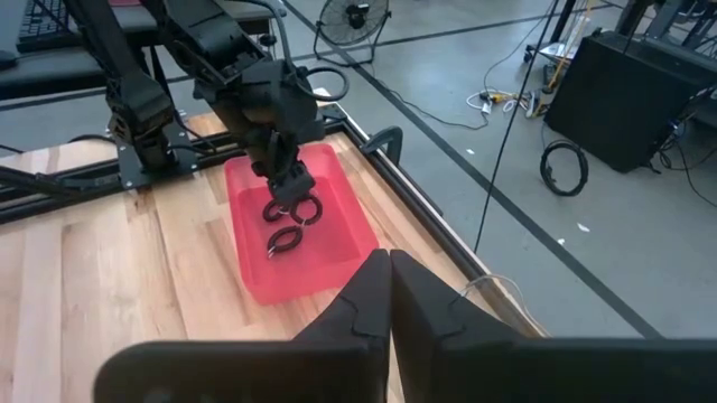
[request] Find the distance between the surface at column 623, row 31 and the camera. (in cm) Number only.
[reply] 245.8
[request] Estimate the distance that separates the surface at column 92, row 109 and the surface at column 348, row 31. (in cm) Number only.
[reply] 183.2
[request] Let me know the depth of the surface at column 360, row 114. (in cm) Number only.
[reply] 238.8
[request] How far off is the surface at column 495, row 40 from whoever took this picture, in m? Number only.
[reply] 3.349
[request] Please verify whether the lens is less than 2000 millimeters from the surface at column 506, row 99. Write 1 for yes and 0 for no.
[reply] 0
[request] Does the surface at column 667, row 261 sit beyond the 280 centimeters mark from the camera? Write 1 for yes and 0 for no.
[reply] 0
